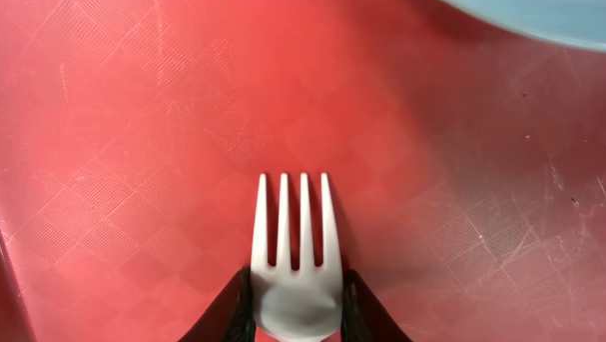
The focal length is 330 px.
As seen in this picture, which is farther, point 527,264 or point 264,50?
point 527,264

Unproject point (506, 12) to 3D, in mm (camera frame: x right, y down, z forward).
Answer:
(41, -32, 65)

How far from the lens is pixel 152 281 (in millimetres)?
97

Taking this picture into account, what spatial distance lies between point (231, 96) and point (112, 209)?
1.81 inches

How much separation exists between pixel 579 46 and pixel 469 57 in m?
0.023

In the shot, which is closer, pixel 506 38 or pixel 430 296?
pixel 506 38

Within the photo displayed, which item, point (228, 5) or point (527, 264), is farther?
point (527, 264)

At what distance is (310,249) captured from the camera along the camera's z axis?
87mm

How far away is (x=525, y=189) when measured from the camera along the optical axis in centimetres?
8.9

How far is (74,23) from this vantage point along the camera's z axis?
0.069 m

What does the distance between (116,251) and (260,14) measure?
3.00 inches

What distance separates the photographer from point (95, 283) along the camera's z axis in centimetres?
9.7

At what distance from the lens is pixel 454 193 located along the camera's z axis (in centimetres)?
8.9

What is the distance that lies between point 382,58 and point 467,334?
3.89 inches

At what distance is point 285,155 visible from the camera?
3.24 inches

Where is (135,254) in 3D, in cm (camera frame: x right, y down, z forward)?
(-4.9, 2.4, 9.3)

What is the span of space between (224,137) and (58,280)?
0.070m

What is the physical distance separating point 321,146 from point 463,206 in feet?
0.145

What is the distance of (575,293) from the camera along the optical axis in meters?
0.106

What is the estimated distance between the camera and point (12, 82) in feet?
0.239

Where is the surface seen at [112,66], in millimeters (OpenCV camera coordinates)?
(-43, -24, 72)
